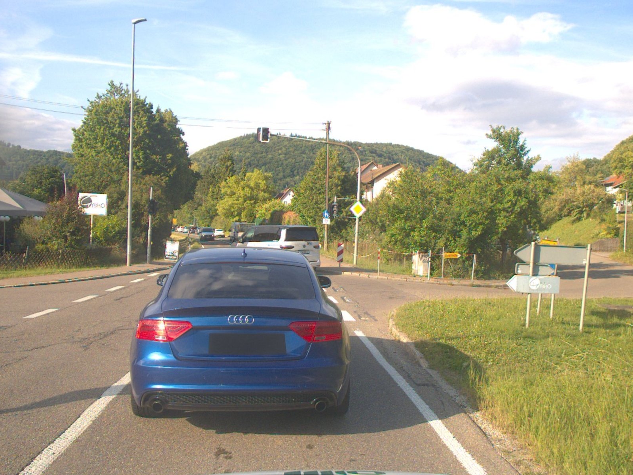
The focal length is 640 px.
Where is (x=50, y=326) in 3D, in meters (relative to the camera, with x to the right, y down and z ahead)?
(-4.55, 1.46, 10.85)

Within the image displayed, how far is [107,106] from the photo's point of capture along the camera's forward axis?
70.6 meters

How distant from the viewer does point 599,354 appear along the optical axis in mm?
9619

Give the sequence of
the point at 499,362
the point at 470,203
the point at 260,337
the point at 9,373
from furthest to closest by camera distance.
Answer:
the point at 470,203 → the point at 499,362 → the point at 9,373 → the point at 260,337

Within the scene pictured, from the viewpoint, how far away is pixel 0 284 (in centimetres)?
1990

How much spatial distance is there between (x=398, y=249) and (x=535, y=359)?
21979 millimetres

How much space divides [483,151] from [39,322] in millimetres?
22749

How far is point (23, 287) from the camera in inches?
781

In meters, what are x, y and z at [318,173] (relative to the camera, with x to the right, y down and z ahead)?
(0.20, -5.19, 54.58)

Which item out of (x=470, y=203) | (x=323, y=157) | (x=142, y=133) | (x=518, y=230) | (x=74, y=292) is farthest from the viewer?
(x=142, y=133)

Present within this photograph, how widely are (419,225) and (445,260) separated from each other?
188 centimetres

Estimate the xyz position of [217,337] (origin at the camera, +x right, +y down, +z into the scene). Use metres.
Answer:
(-0.73, 0.71, 4.69)

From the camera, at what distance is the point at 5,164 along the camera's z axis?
55110 mm

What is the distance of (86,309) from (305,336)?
1025 cm

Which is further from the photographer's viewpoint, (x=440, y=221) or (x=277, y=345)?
(x=440, y=221)

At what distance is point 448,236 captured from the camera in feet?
91.2

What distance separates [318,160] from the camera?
54.6m

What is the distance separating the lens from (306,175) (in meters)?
57.3

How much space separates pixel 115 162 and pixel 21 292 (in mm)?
50308

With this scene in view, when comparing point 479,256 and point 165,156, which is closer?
point 479,256

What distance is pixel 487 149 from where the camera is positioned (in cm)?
2931

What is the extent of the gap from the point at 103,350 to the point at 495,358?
5118mm

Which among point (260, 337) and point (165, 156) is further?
point (165, 156)
